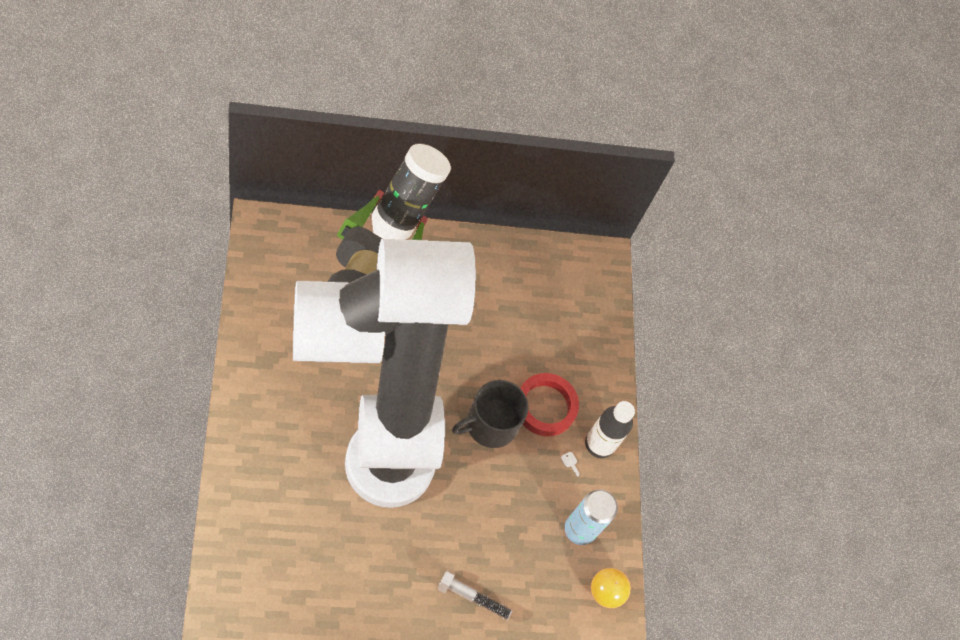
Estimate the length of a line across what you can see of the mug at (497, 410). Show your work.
True size: about 11.1 cm
Endpoints: (477, 441), (516, 385)
Size in the image = sqrt((516 - 477)^2 + (441 - 385)^2) = 68 px
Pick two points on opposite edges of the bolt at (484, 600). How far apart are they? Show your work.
True size: about 11.7 cm
Endpoints: (442, 579), (510, 613)
Size in the image = sqrt((510 - 442)^2 + (613 - 579)^2) = 76 px
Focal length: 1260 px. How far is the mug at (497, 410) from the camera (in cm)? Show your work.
Distance = focal length * true size / size in the image = 1260 * 11.1 / 68 = 205.7 cm
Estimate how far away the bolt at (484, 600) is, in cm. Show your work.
Distance = focal length * true size / size in the image = 1260 * 11.7 / 76 = 194.0 cm
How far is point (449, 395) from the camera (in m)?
2.09
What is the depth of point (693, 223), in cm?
335.7
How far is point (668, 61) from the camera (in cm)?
357.5
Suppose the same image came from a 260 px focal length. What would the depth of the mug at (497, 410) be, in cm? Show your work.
Distance = focal length * true size / size in the image = 260 * 11.1 / 68 = 42.4 cm
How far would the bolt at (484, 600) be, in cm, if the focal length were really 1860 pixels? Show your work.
Distance = focal length * true size / size in the image = 1860 * 11.7 / 76 = 286.3 cm
